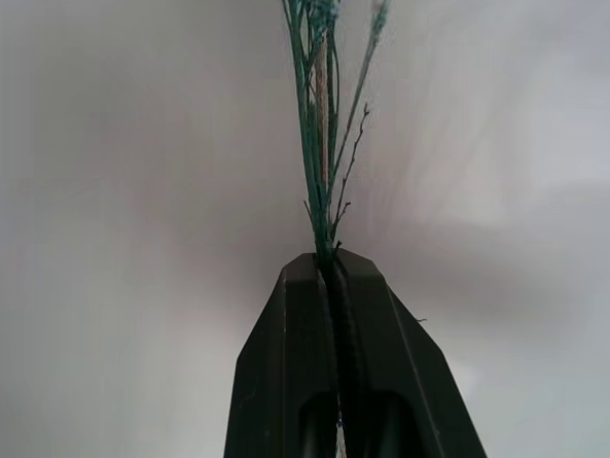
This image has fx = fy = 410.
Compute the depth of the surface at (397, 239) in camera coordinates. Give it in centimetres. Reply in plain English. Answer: From the viewpoint of this photo, the surface at (397, 239) is 10.8 cm away.
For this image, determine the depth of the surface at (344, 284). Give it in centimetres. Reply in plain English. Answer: The surface at (344, 284) appears at a camera distance of 7.6 cm.
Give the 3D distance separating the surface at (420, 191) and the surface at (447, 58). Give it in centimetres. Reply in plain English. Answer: In the real scene, the surface at (420, 191) and the surface at (447, 58) are separated by 3.3 cm, point to point.
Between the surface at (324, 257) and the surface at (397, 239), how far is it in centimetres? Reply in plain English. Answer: The estimated distance from the surface at (324, 257) to the surface at (397, 239) is 2.8 cm.
